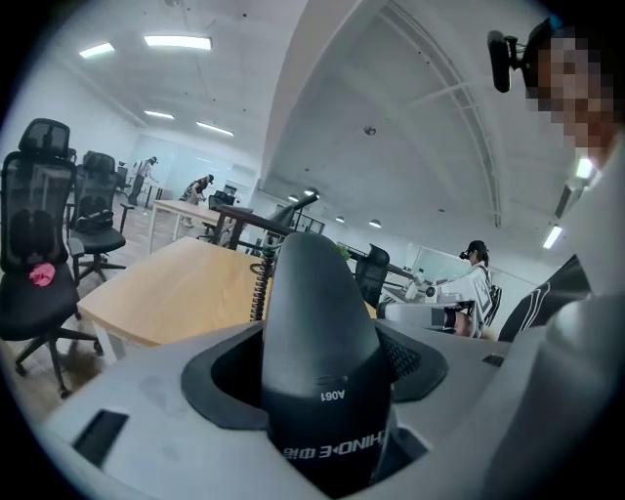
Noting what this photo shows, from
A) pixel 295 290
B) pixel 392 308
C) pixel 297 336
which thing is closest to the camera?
pixel 297 336

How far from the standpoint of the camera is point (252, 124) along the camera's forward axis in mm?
3119

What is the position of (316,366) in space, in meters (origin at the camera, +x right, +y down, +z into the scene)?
(0.001, 0.059, 0.062)

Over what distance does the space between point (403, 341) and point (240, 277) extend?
674mm

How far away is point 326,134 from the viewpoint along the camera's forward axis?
2.883m

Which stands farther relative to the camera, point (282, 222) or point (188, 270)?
point (282, 222)

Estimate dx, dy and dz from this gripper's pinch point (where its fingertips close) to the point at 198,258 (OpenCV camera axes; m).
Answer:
(-0.563, -0.009, 0.485)

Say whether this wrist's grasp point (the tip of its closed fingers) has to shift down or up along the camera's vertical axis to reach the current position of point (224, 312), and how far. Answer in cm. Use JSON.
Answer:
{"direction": "down", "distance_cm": 13.6}

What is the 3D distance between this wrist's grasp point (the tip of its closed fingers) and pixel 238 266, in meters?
0.735

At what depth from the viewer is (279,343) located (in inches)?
2.85

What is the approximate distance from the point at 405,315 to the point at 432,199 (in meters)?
4.827

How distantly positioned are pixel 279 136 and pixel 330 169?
8.946 ft

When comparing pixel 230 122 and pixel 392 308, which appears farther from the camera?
pixel 230 122

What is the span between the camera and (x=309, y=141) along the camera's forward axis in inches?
128.78

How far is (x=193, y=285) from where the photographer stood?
414 mm

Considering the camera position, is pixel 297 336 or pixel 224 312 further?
pixel 224 312

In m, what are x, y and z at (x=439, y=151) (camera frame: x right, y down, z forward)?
(2.404, -1.881, 2.020)

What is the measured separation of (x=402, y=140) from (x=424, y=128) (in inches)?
20.43

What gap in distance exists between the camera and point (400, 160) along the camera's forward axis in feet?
9.128

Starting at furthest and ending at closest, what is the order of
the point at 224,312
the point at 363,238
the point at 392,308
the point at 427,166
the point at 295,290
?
the point at 363,238
the point at 427,166
the point at 224,312
the point at 392,308
the point at 295,290

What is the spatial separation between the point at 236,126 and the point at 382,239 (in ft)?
22.680

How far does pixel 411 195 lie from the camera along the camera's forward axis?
147.65 inches

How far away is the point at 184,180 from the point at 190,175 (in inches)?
10.45

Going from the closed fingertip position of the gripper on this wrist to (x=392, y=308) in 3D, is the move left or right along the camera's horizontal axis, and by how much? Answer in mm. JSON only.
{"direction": "right", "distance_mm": 78}

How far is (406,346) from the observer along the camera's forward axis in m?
0.061

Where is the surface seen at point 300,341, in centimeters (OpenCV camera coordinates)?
(-0.8, 4.9, 7.1)

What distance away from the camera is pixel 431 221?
438.4cm
